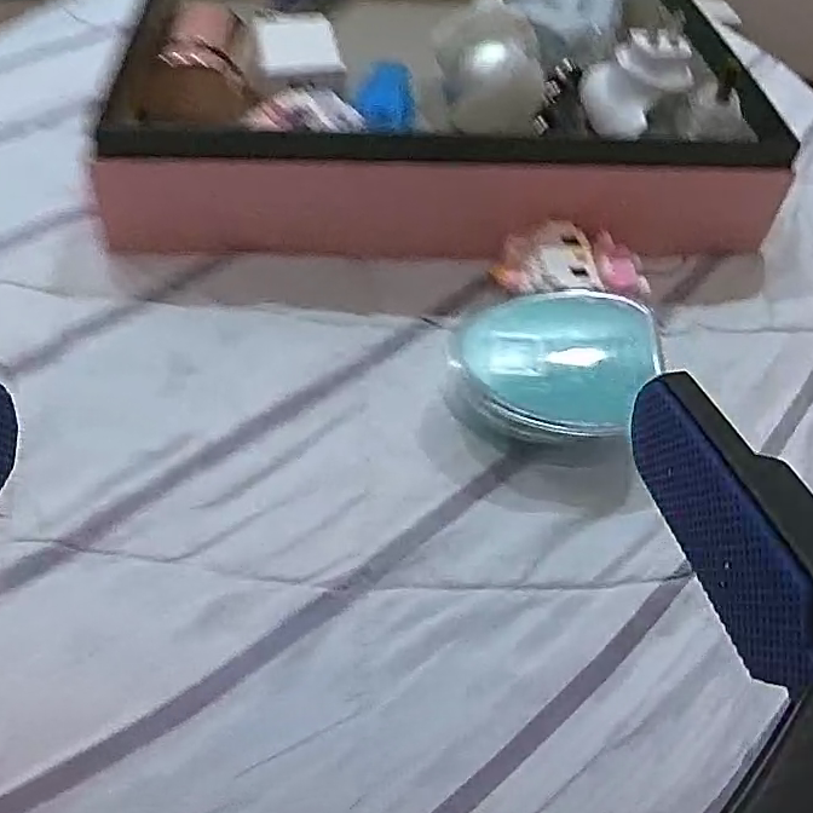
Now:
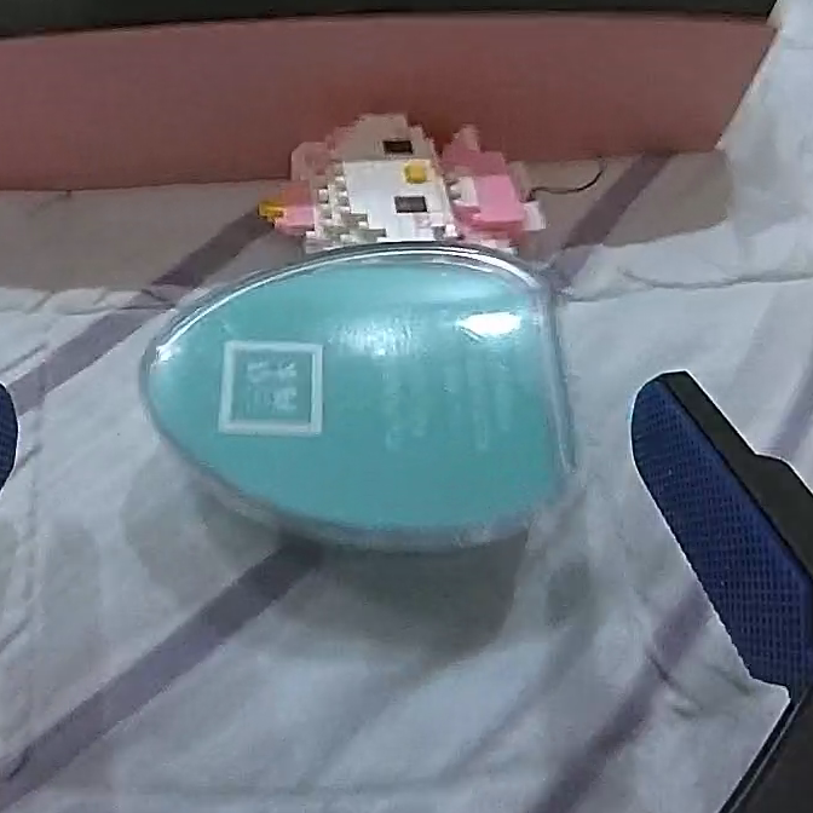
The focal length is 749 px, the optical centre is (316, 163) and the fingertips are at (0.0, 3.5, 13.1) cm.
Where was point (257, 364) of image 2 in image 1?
[511, 344]
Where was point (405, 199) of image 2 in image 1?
[576, 268]
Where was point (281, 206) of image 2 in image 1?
[502, 271]
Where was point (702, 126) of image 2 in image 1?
[747, 236]
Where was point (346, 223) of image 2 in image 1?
[543, 280]
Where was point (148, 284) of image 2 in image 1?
[422, 313]
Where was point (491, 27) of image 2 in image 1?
[622, 174]
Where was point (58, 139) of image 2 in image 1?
[369, 226]
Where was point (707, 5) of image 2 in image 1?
[755, 161]
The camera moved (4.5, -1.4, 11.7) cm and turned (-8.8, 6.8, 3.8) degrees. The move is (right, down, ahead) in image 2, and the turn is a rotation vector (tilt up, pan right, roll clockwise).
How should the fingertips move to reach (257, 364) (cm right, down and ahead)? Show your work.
Same point in image 1: (511, 344)
Lens distortion: too large to triangulate
Depth by eye ≈ 11.7 cm
Right of the camera = (x - centre x) * depth / focal length = (257 - 316) * 11.7 / 749 = -0.9 cm
Down from the camera = (y - centre y) * depth / focal length = (364 - 163) * 11.7 / 749 = 3.1 cm
From the fingertips = (right, down, depth) - fingertips = (-0.9, 3.1, 11.7) - (0.0, 3.5, 13.1) = (-0.9, -0.4, -1.4) cm
Between the fingers? yes
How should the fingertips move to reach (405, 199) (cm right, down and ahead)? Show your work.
Same point in image 1: (576, 268)
Lens distortion: too large to triangulate
Depth by eye ≈ 14.8 cm
Right of the camera = (x - centre x) * depth / focal length = (405 - 316) * 14.8 / 749 = 1.8 cm
Down from the camera = (y - centre y) * depth / focal length = (199 - 163) * 14.8 / 749 = 0.7 cm
From the fingertips = (right, down, depth) - fingertips = (1.8, 0.7, 14.8) - (0.0, 3.5, 13.1) = (1.8, -2.8, 1.7) cm
Between the fingers? no
